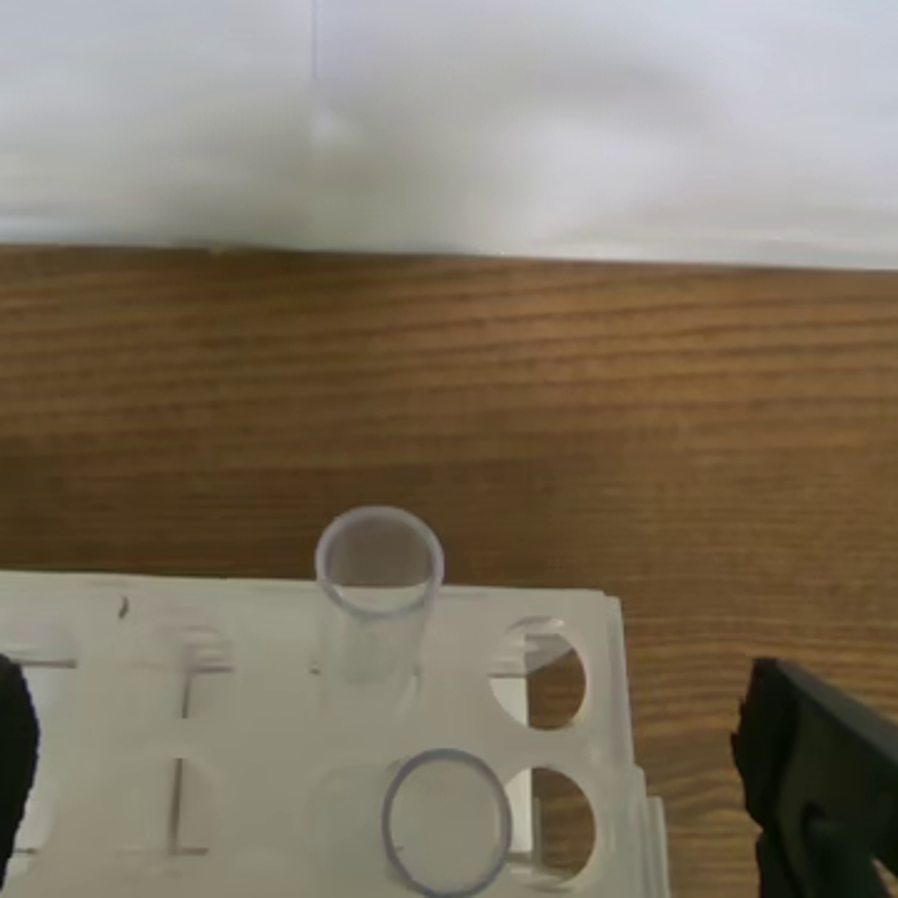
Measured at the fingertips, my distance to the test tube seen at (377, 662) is 42 mm.
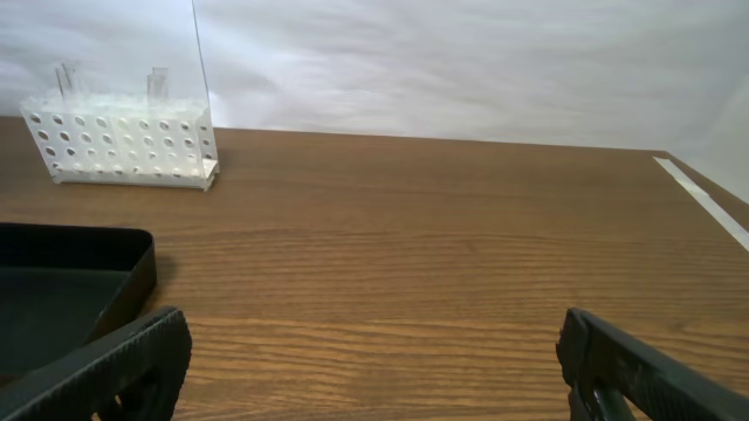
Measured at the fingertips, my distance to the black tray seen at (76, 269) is 353 mm.
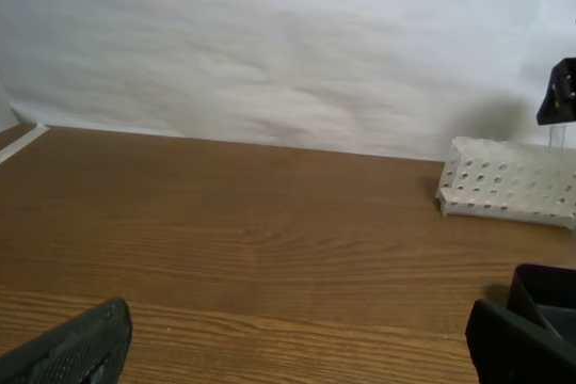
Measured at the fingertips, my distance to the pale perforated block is 444 mm.
